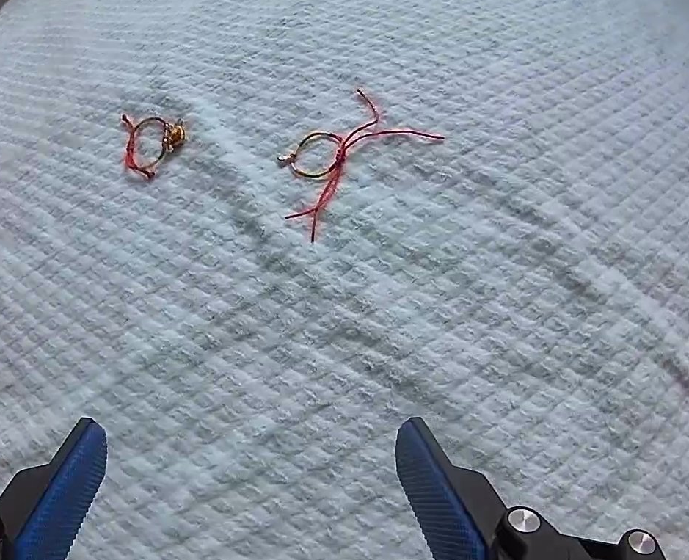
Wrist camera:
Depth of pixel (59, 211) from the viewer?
roughly 38 cm

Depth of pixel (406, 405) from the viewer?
roughly 30 cm

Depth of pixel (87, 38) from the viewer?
roughly 48 cm

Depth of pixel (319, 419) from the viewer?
roughly 30 cm

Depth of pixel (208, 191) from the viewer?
roughly 37 cm

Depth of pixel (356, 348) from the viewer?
roughly 31 cm

